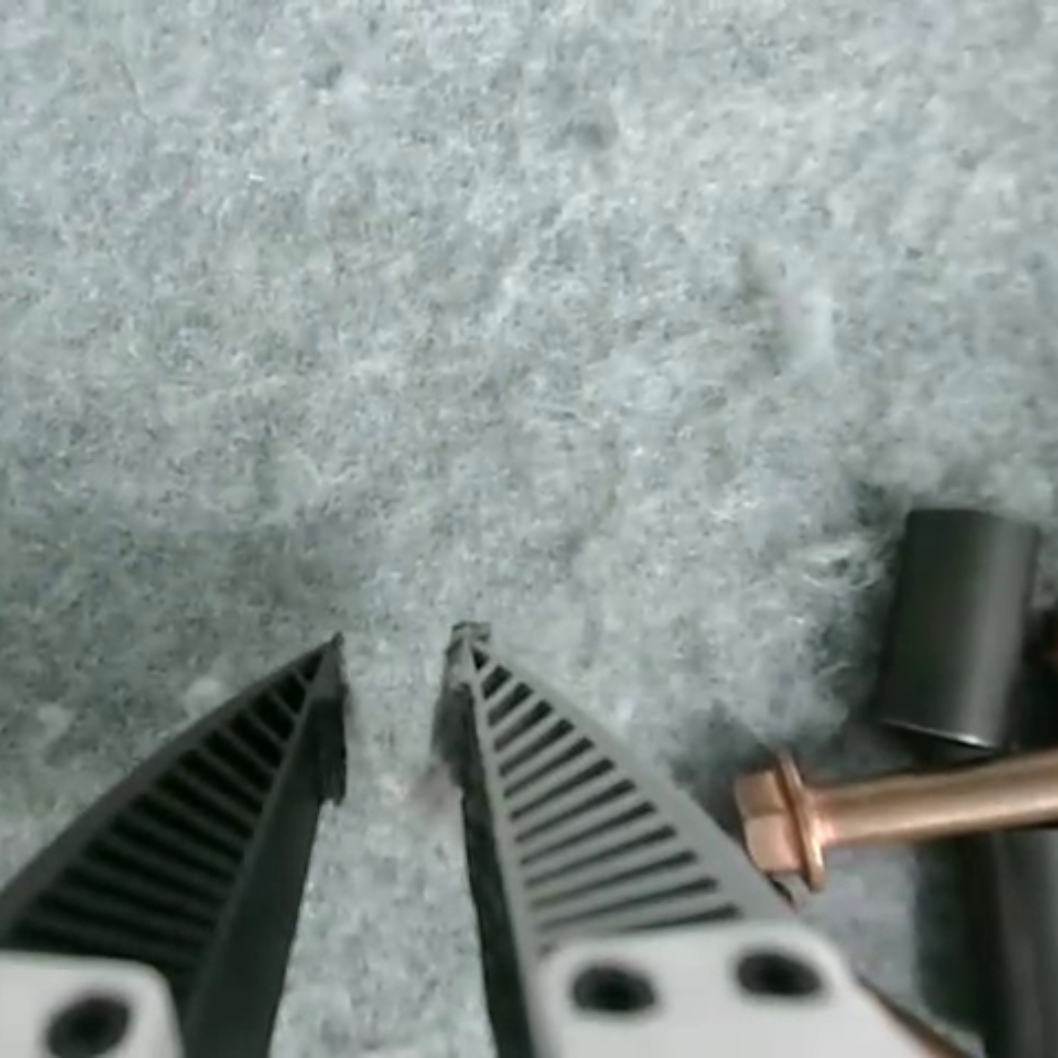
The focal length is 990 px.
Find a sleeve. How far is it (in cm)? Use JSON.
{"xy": [959, 629], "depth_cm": 13.9}
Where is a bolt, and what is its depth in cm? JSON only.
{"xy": [918, 805], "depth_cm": 13.5}
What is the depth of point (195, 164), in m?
0.169
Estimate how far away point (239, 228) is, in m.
0.167
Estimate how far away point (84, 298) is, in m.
0.166
